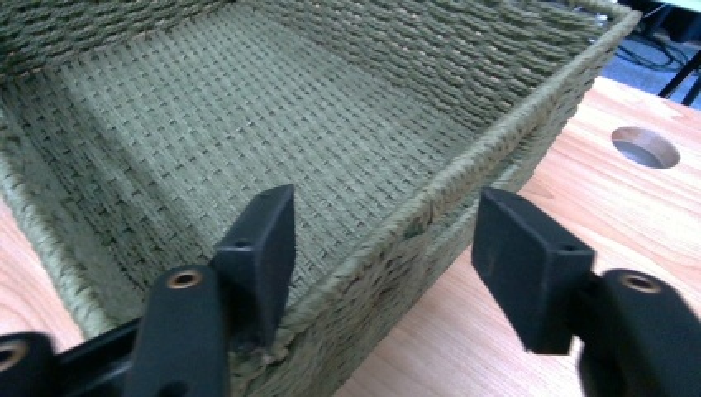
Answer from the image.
What depth does the camera see point (x=219, y=199) at? 9.7 inches
What depth does the camera see point (x=283, y=95) at? 12.4 inches
What depth does the camera see point (x=341, y=181) at? 10.1 inches
What depth does the camera see point (x=668, y=113) at? 12.6 inches
What depth does the camera see point (x=602, y=134) at? 11.6 inches
